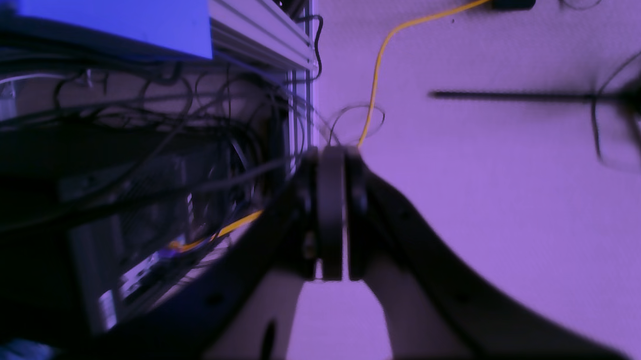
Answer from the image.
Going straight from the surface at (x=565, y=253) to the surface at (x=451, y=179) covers 12.0 inches.
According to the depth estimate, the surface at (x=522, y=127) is 24.2 inches from the camera.
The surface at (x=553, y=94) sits 23.3 inches from the camera.
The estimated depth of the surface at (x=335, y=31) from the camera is 24.7 inches.
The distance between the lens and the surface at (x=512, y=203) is 25.8 inches.
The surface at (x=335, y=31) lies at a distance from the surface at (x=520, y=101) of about 15.2 inches.
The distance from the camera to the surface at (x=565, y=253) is 26.0 inches.
